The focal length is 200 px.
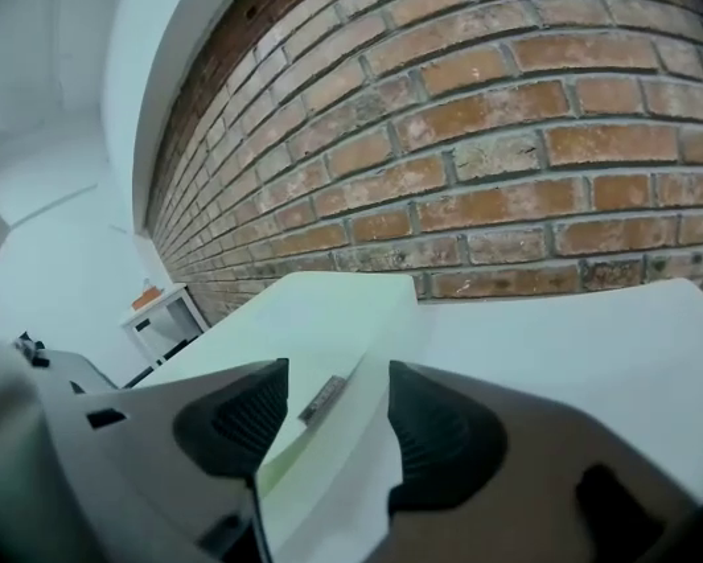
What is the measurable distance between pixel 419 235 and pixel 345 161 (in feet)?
0.551

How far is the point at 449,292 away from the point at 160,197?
146.3cm

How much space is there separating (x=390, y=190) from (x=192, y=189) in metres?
0.750

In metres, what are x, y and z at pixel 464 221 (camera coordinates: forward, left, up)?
(0.256, -0.161, 0.082)

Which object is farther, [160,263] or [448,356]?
[160,263]

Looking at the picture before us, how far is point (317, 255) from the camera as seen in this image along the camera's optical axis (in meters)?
0.425

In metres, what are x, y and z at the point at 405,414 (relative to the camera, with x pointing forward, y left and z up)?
(0.082, -0.025, -0.060)

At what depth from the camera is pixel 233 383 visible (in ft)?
0.212

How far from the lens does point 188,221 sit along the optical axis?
717 mm

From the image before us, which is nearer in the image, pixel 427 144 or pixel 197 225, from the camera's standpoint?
pixel 427 144

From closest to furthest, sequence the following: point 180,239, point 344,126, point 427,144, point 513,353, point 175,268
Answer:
point 513,353, point 427,144, point 344,126, point 180,239, point 175,268

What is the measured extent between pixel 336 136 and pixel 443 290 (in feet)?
1.012

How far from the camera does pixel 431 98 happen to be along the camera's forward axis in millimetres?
189

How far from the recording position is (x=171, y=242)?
1.049 m

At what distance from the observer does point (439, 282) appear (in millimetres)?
323

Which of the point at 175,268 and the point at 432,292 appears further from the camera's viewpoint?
the point at 175,268

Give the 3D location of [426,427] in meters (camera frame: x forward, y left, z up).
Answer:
(0.067, -0.029, -0.057)

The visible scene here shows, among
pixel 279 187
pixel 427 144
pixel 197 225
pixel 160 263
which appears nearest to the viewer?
pixel 427 144

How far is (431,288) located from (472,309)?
109 millimetres

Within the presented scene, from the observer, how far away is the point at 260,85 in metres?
0.266

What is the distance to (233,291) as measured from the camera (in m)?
0.784

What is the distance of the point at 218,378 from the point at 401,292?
0.181 m

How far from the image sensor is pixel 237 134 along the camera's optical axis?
1.163 ft
